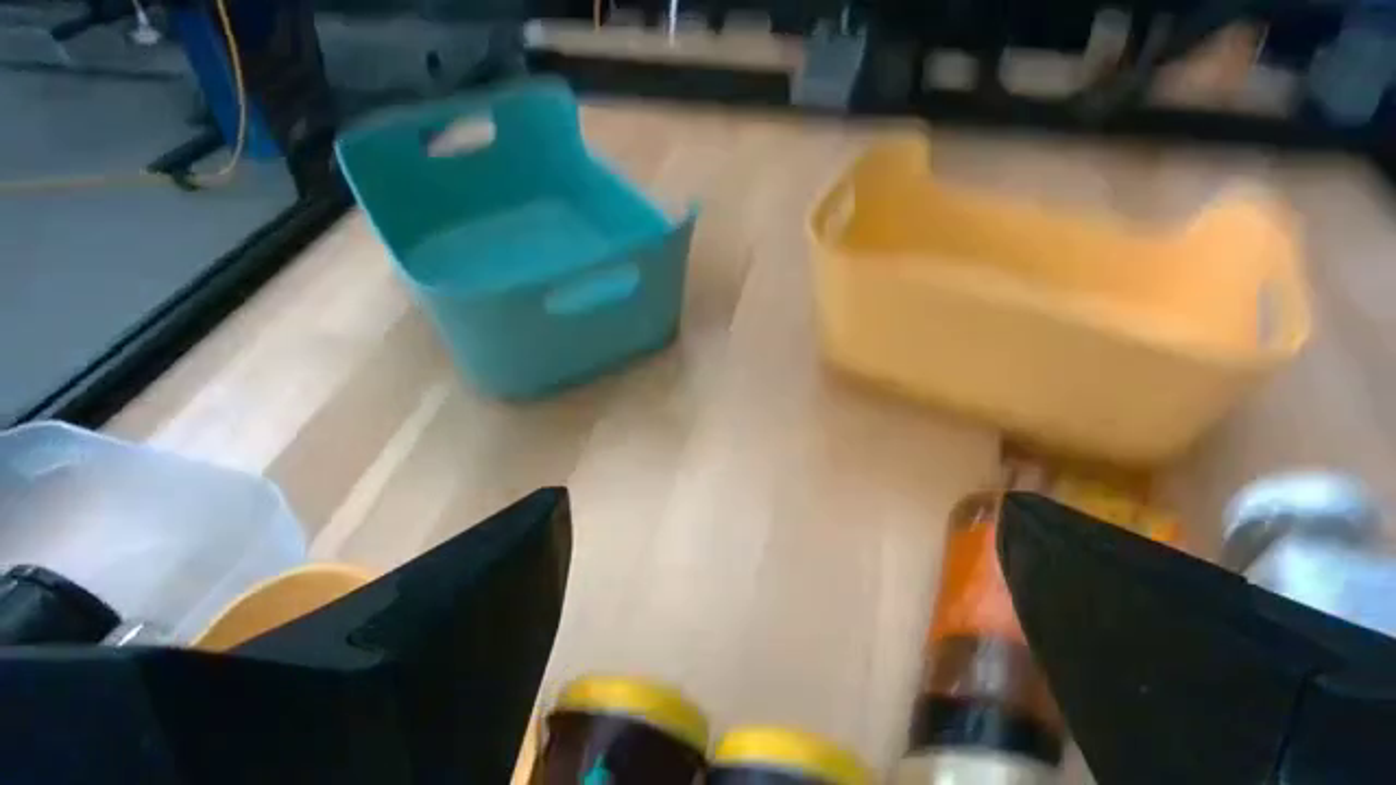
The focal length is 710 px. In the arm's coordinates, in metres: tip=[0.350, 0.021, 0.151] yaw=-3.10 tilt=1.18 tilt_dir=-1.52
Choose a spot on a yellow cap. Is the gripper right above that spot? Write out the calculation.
Yellow cap: at (642, 698)
Going straight down, the gripper lands: below the picture
Gap right in the picture ≈ -0.031 m
Gap up in the picture ≈ 0.025 m
Picture right, in the arm's axes = (cos(yaw), sin(yaw)) = (cos(-3.10), sin(-3.10)) = (-0.999, -0.042)
Picture up, in the arm's axes = (-sin(yaw), cos(yaw)) = (0.042, -0.999)
Move = gap right × picture right + gap up × picture up = -0.031 × (-0.999, -0.042) + 0.025 × (0.042, -0.999) = (0.032, -0.024) m
Goal = tip + move = (0.350, 0.021) + (0.032, -0.024) = (0.382, -0.003) m
Length of the move = √(0.032² + (-0.024)²) = 0.040 m
Lined up (within 0.02 m)? 0.040 ≥ 0.02, so no
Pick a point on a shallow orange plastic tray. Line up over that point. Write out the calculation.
Shallow orange plastic tray: at (1087, 328)
Going straight down, the gripper lands: below the picture
Gap right in the picture ≈ 0.149 m
Gap up in the picture ≈ 0.174 m
Picture right, in the arm's axes = (cos(yaw), sin(yaw)) = (cos(-3.10), sin(-3.10)) = (-0.999, -0.042)
Picture up, in the arm's axes = (-sin(yaw), cos(yaw)) = (0.042, -0.999)
Move = gap right × picture right + gap up × picture up = 0.149 × (-0.999, -0.042) + 0.174 × (0.042, -0.999) = (-0.142, -0.180) m
Goal = tip + move = (0.350, 0.021) + (-0.142, -0.180) = (0.208, -0.159) m
Length of the move = √((-0.142)² + (-0.180)²) = 0.229 m
Already lined up (within 0.02 m)? 0.229 ≥ 0.02, so no
